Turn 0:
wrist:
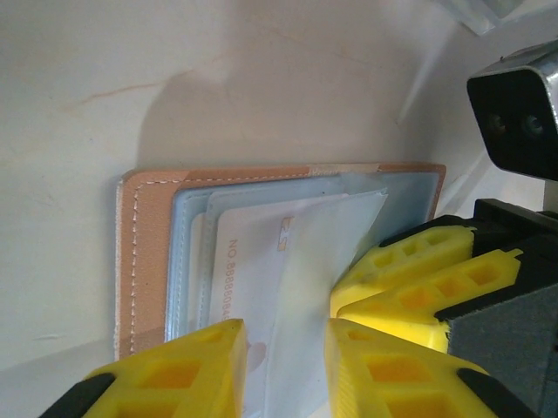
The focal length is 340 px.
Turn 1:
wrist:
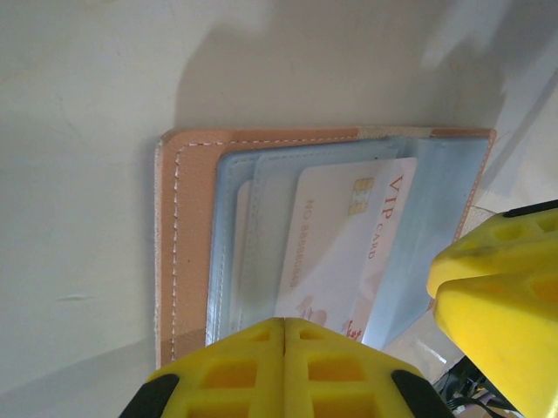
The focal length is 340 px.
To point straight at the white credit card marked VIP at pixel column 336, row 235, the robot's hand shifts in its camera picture up.
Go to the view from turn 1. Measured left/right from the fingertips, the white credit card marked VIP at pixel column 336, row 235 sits 16 mm right.
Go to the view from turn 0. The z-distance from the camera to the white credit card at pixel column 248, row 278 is 114 mm.
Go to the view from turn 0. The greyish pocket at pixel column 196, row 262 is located 32 mm from the end effector's fingertips.
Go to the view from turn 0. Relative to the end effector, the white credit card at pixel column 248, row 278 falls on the left.
